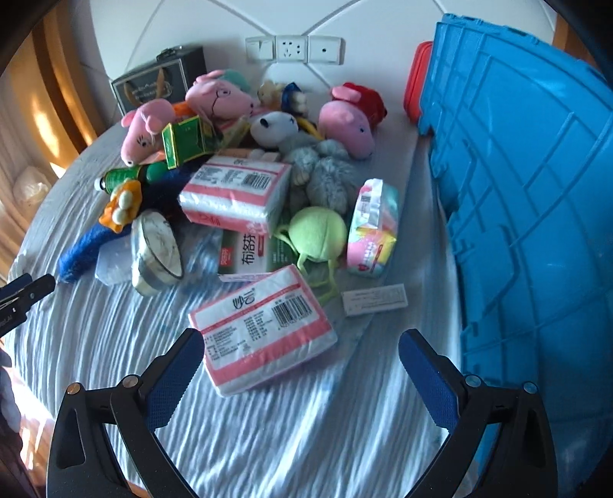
Operator: Tell me whether the pink tissue pack @ (x=264, y=329) is closer to the camera than the spot at (x=194, y=101). (yes/no)
If something is missing from the image, reply absent.
Robot: yes
Operator: Tell me the distance from the viewpoint to the green ball toy. No need to be exact. If something is missing from the image, reply absent.
Robot: 26 cm.
